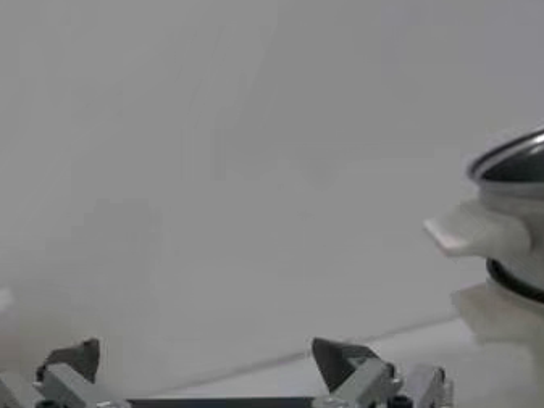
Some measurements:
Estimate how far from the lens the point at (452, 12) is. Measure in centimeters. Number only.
65.3
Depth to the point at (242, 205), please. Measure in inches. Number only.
26.4
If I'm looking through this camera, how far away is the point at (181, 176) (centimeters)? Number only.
66.4
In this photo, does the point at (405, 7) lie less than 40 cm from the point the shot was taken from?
No.
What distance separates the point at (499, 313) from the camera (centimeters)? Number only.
36.5
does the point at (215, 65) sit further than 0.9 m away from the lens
No.
